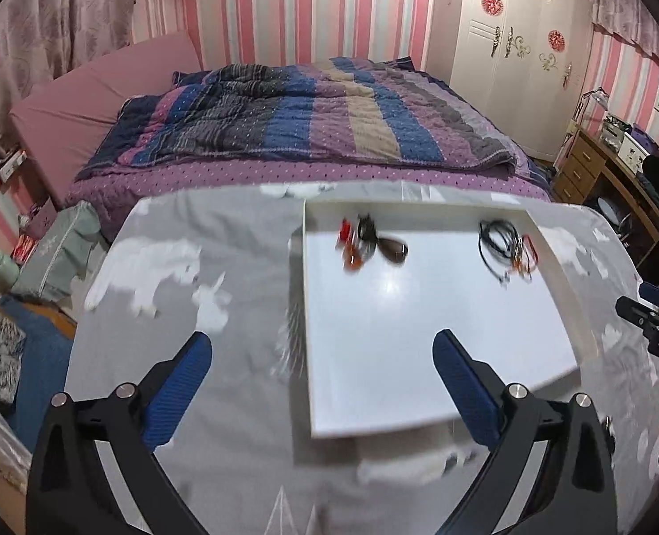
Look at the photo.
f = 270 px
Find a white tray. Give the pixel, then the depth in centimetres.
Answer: x=426, y=343, 23.9 centimeters
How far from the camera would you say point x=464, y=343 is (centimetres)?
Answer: About 23.9 centimeters from the camera.
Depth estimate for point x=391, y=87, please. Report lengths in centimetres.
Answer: It's about 139.4 centimeters away.
